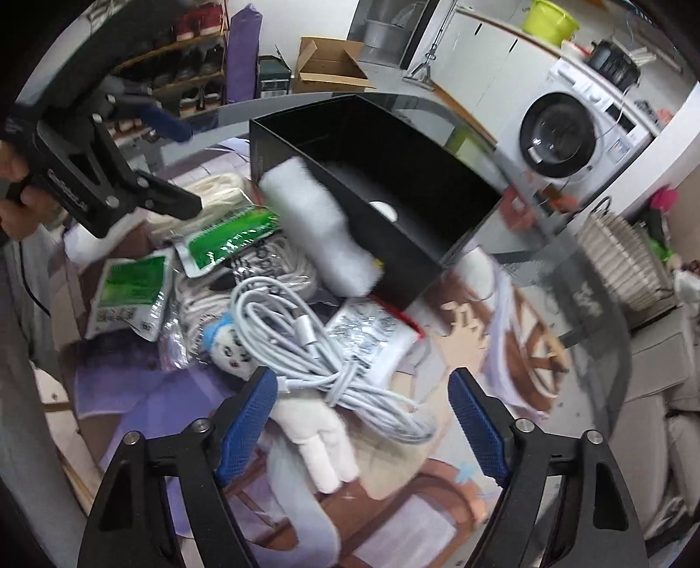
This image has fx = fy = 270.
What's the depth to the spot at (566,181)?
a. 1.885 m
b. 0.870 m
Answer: b.
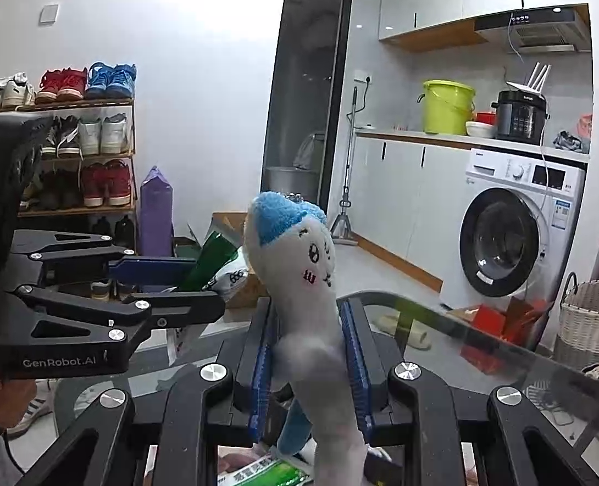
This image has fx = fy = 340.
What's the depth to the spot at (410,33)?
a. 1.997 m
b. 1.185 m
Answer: a.
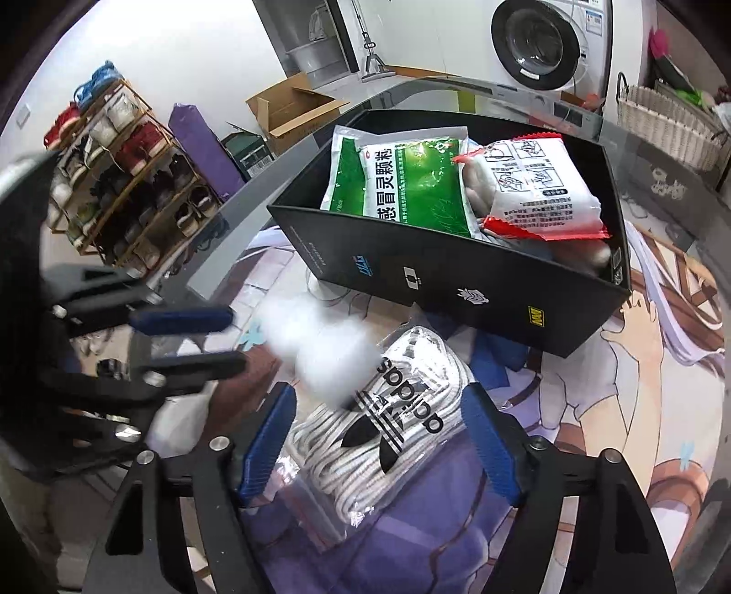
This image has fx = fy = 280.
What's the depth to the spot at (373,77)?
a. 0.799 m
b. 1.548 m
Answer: b.
